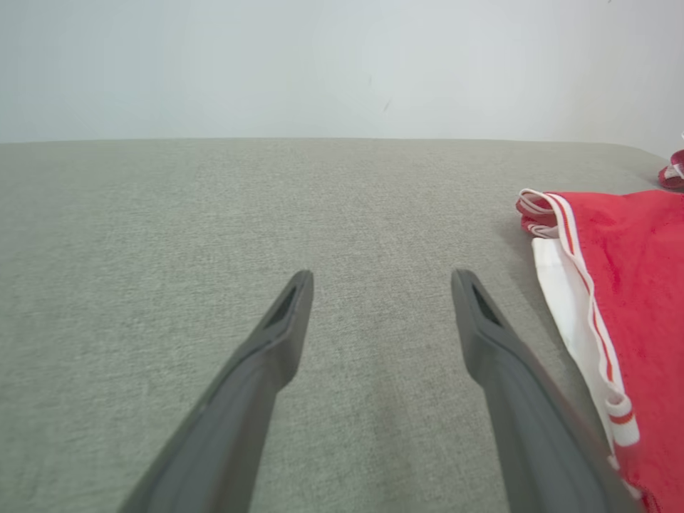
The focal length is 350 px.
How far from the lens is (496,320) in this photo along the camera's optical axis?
83 mm

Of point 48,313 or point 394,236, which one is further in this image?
point 394,236

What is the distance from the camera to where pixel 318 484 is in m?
0.124

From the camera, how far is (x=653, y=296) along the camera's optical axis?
17.3 centimetres

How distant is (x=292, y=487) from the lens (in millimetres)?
123

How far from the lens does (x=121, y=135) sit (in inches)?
18.67

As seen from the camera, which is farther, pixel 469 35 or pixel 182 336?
pixel 469 35

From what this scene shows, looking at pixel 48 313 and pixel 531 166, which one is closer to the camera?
pixel 48 313

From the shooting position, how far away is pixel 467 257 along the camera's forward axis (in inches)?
8.54

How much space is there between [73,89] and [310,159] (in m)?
0.337

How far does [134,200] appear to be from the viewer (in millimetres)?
235

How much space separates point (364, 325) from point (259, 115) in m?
0.423

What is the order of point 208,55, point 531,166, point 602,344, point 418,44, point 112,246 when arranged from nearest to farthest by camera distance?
1. point 602,344
2. point 112,246
3. point 531,166
4. point 208,55
5. point 418,44

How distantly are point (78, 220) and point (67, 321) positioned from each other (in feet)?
0.268

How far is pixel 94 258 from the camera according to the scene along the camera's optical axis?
19.0 centimetres

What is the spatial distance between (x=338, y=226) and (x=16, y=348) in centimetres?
16.3

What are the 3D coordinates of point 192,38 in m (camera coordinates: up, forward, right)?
(0.265, 0.424, -0.181)

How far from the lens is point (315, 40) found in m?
0.457

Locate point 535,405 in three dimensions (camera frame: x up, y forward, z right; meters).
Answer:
(-0.028, 0.063, 0.036)

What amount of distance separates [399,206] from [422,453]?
0.541 feet

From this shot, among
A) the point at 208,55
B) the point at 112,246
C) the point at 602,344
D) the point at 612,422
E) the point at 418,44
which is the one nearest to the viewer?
the point at 612,422

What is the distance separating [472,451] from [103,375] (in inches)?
5.88

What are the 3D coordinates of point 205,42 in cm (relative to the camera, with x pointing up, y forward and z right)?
(26.3, 42.9, -16.8)
